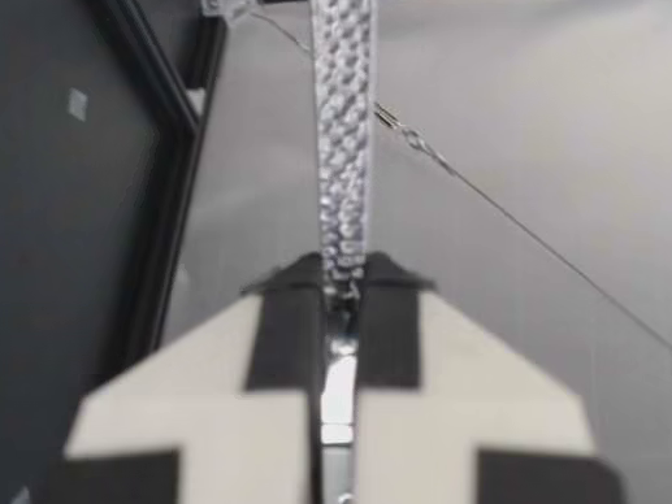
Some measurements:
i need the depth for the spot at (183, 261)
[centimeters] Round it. 73 centimeters
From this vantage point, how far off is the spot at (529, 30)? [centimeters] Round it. 83 centimeters
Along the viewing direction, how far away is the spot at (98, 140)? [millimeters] 630 millimeters
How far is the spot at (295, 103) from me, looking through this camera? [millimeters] 823 millimeters
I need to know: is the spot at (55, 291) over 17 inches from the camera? yep
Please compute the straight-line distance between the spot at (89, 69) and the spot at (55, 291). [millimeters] 173 millimeters
